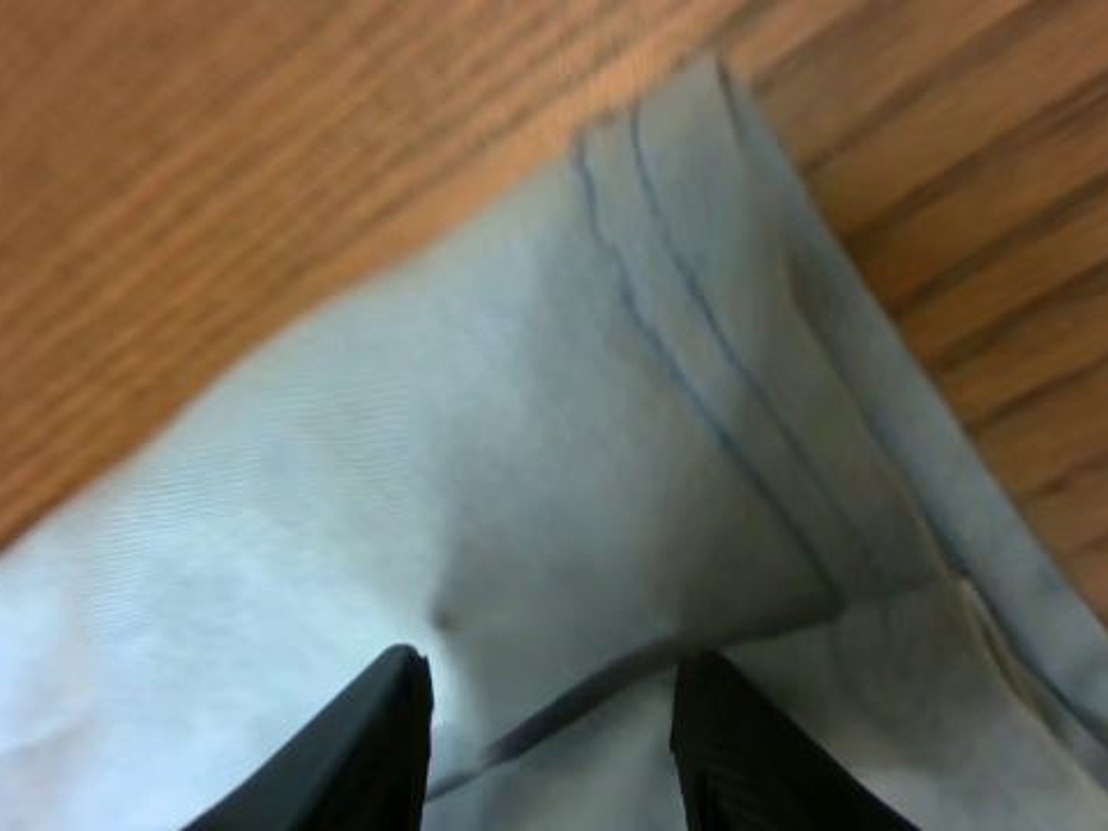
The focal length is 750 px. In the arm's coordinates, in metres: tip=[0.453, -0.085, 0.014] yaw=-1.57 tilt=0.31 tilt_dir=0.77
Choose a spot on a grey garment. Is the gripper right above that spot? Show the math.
Grey garment: pixel (594, 448)
Going straight down, the gripper lands at: (577, 615)
Gap right in the picture ≈ 0.002 m
Gap up in the picture ≈ 0.026 m
Picture right, in the arm's axes = (cos(yaw), sin(yaw)) = (cos(-1.57), sin(-1.57)) = (0.001, -1.000)
Picture up, in the arm's axes = (-sin(yaw), cos(yaw)) = (1.000, 0.001)
Move = gap right * picture right + gap up * picture up = 0.002 * (0.001, -1.000) + 0.026 * (1.000, 0.001) = (0.026, -0.002) m
New position = tip + move = (0.453, -0.085) + (0.026, -0.002) = (0.479, -0.087) m
Distance to move = sqrt(0.026^2 + (-0.002)^2) = 0.026 m
Lined up (within 0.02 m)? 0.026 >= 0.02, so no
